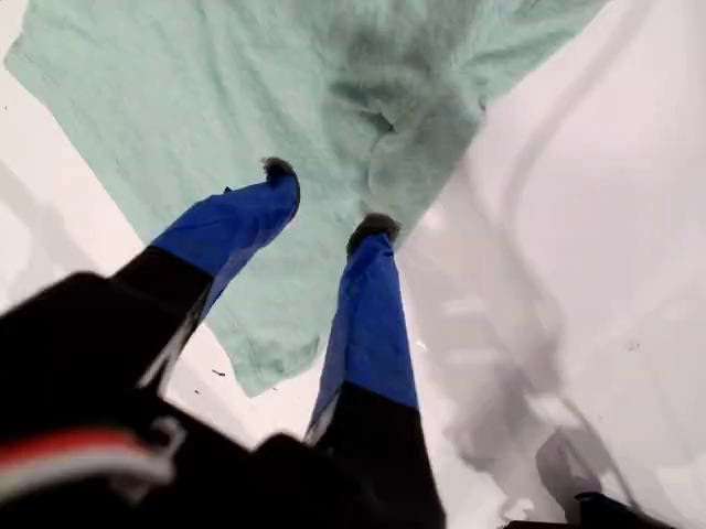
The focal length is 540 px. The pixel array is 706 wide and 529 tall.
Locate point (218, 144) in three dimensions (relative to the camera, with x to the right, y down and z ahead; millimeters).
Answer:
(-73, -67, 305)

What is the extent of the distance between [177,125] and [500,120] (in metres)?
0.182

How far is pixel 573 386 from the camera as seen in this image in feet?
0.897

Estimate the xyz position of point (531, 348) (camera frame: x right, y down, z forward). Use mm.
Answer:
(92, 43, 275)

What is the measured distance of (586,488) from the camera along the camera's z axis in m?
0.292

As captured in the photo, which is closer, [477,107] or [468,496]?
[477,107]

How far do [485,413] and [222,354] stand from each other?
0.178m

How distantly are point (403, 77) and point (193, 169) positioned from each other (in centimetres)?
14.1

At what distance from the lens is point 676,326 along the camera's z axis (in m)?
0.242

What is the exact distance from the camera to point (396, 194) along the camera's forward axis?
26.8cm

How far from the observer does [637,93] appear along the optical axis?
0.214m

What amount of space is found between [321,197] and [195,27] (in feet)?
0.356

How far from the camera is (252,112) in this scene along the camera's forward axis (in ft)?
0.944

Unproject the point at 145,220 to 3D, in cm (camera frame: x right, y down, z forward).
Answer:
(-13.3, -2.9, 35.4)

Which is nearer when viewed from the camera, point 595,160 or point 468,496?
point 595,160

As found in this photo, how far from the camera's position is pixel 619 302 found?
9.78 inches

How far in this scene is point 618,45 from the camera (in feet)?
0.691

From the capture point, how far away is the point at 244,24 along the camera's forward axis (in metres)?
0.269

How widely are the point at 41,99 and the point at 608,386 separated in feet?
1.228

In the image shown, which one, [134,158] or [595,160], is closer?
[595,160]

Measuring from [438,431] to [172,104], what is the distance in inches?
9.57
